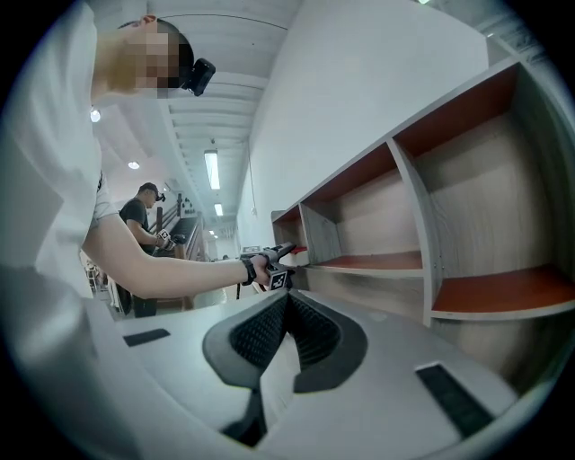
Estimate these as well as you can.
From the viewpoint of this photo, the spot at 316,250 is 43 centimetres away.
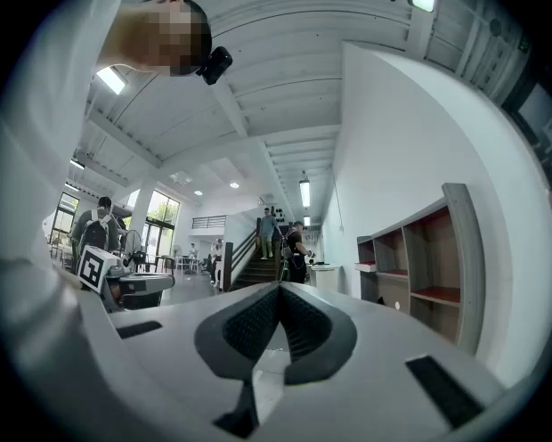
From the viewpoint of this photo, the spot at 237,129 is 150 centimetres away.
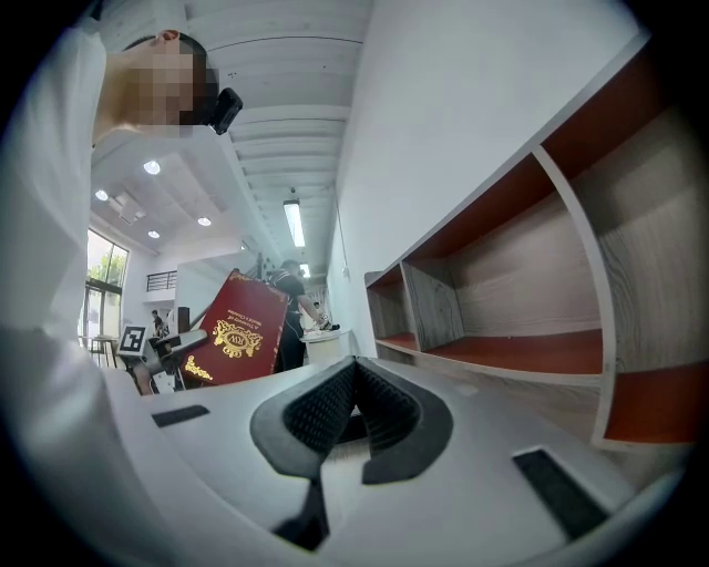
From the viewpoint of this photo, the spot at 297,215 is 208 centimetres away.
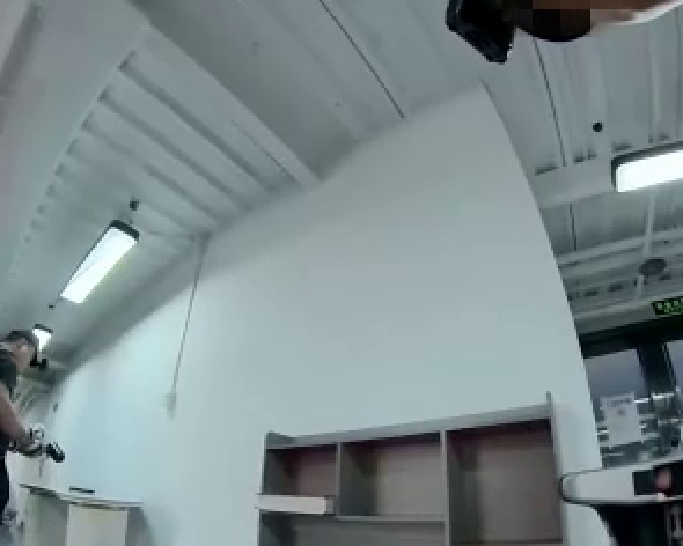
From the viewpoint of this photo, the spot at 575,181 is 182 centimetres away.
